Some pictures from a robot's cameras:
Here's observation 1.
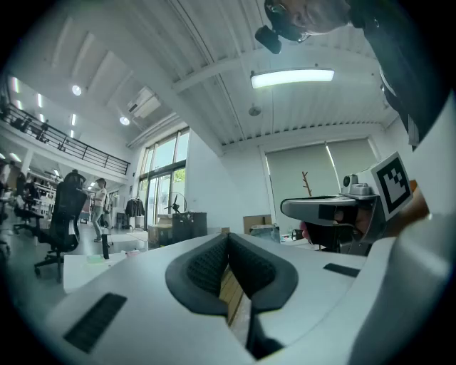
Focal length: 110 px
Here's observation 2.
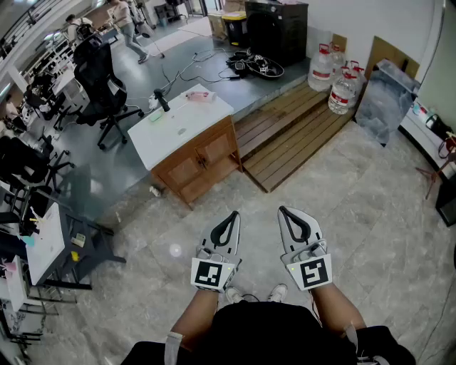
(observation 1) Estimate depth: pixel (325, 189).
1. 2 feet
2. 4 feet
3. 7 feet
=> 3
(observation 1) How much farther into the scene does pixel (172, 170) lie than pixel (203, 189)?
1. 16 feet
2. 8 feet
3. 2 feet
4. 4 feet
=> 4
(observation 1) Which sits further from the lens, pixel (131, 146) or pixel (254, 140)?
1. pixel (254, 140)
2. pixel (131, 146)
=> 2
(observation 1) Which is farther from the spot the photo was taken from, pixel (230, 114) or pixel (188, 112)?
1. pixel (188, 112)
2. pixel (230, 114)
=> 2
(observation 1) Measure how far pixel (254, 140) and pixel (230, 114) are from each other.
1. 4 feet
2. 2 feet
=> 1
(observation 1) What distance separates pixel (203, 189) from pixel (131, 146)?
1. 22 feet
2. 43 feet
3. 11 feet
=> 1
